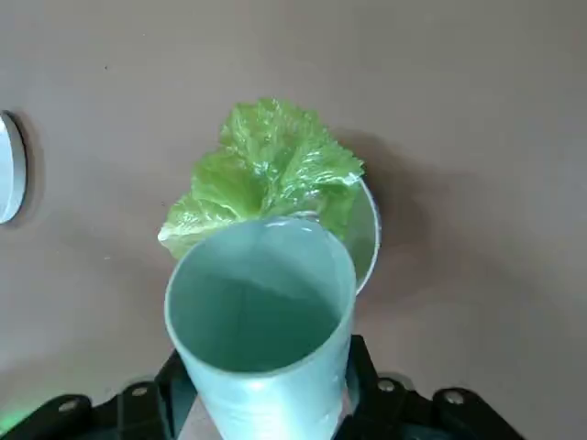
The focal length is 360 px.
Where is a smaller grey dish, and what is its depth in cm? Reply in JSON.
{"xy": [366, 239], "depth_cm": 21.9}
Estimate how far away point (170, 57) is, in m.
0.350
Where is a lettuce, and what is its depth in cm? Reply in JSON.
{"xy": [266, 171], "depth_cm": 24.1}
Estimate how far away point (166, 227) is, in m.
0.270
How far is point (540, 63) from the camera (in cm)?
20.6
